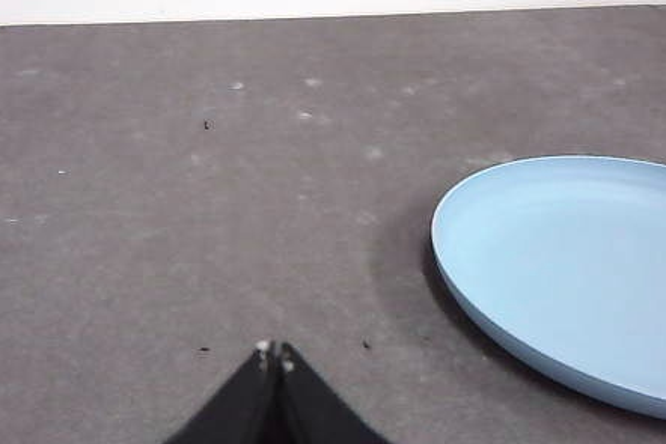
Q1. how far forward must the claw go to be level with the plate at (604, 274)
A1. 0.204 metres or so.

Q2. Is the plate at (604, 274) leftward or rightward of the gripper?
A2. Confirmed: right.

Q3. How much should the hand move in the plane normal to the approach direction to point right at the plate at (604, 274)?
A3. It's 0.167 metres to the right and 0.073 metres down.

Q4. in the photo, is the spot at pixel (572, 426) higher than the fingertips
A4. No.

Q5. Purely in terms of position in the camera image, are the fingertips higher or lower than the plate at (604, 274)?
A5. The fingertips are lower in the camera image.

